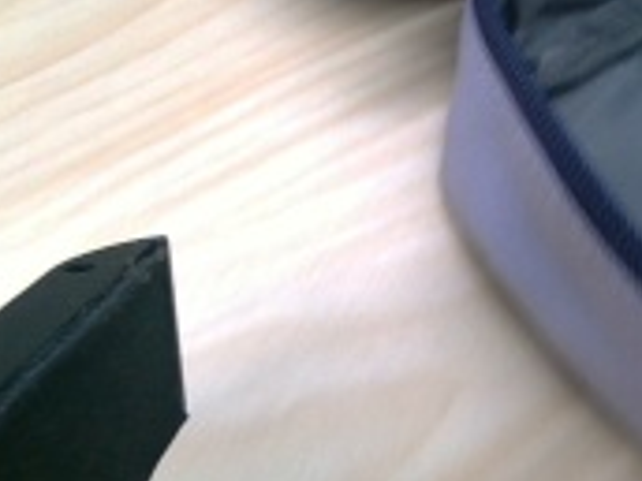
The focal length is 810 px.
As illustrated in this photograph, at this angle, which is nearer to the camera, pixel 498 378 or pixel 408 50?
pixel 498 378

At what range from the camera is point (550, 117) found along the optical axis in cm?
13.1

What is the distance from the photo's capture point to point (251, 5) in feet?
0.658

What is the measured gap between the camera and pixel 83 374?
80 millimetres

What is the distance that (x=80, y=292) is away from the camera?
0.086 metres

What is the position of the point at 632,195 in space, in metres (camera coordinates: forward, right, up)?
(0.157, 0.063, 0.009)

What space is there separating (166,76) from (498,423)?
4.21 inches

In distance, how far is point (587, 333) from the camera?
13.9 centimetres

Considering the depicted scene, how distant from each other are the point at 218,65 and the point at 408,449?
0.098m

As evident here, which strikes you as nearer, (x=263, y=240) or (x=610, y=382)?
(x=610, y=382)

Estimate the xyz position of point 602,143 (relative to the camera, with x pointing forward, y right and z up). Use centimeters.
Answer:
(16.4, 6.0, 2.1)

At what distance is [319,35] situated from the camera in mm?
195

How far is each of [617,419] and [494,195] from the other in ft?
0.158

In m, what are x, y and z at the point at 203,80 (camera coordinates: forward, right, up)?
(0.190, -0.025, 0.036)

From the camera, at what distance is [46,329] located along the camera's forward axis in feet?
0.260

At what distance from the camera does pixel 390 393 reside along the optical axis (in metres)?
0.152

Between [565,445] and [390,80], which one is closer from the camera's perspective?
[565,445]

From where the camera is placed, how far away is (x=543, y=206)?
13.5 centimetres

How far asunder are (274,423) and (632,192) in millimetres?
83

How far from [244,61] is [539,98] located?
0.081m

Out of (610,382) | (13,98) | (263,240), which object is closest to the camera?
(610,382)

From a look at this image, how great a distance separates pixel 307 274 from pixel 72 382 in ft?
0.291

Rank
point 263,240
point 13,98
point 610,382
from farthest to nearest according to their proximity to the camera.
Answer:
1. point 13,98
2. point 263,240
3. point 610,382
